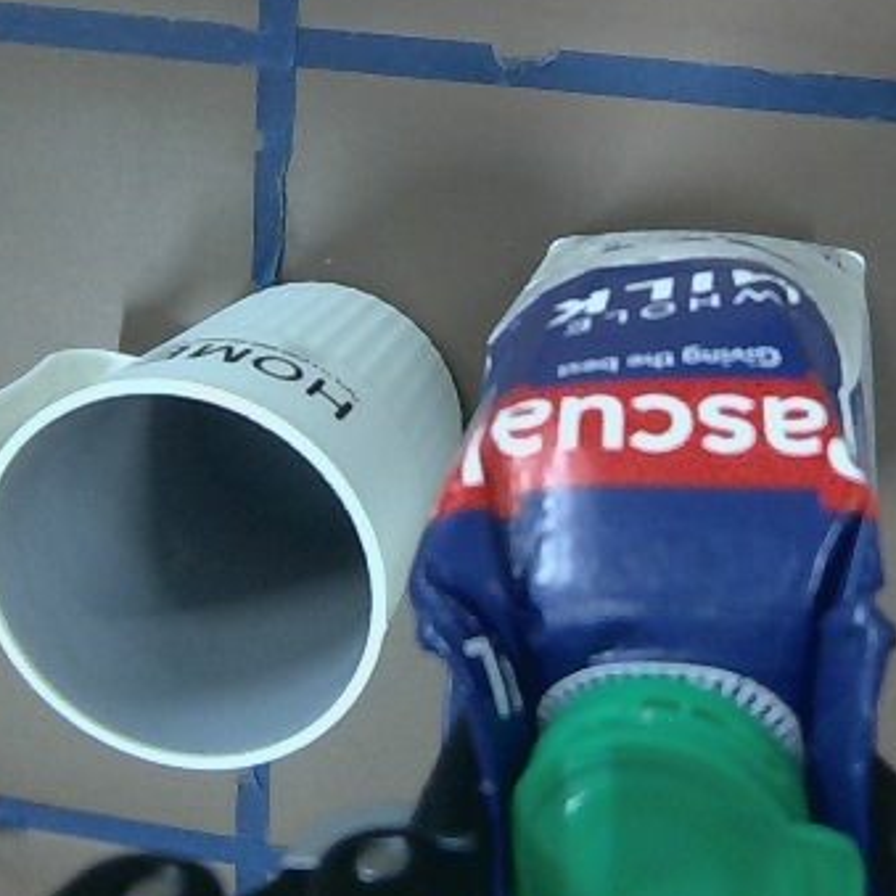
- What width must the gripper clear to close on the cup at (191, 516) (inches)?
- 3.2in
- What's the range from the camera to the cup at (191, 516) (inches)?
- 12.4in
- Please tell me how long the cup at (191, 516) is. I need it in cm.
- 11.5cm
